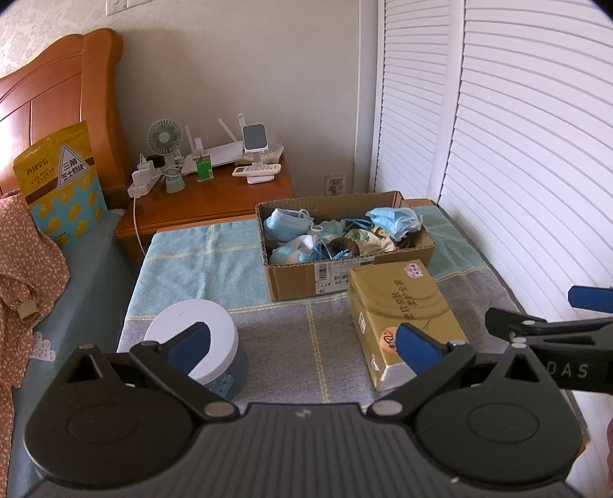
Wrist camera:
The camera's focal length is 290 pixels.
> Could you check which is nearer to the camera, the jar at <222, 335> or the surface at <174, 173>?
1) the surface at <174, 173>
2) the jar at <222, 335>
2
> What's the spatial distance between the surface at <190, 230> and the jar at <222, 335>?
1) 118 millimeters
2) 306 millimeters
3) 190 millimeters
2
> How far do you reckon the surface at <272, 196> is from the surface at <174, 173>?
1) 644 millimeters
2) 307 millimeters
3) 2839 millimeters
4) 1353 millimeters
2
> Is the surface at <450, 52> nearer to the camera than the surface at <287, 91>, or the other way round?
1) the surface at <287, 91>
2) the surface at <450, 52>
2
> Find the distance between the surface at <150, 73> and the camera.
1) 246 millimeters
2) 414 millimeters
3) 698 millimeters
3
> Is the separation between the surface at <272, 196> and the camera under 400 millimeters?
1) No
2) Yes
1
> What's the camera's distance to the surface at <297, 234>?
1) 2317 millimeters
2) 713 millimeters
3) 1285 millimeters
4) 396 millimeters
4
